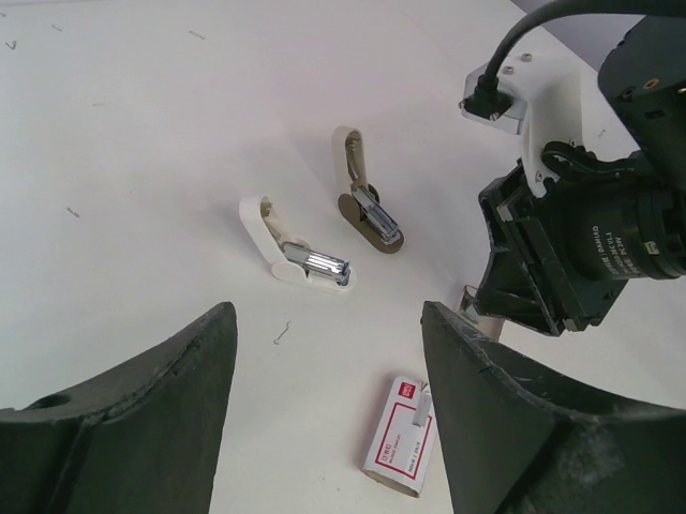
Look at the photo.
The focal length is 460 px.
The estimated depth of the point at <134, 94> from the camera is 442 millimeters.
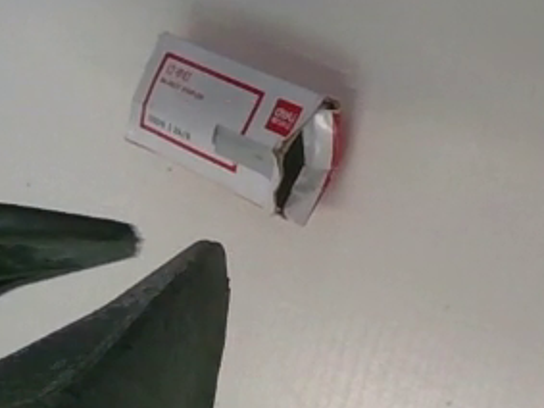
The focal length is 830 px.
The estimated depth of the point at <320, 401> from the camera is 258 millimeters.
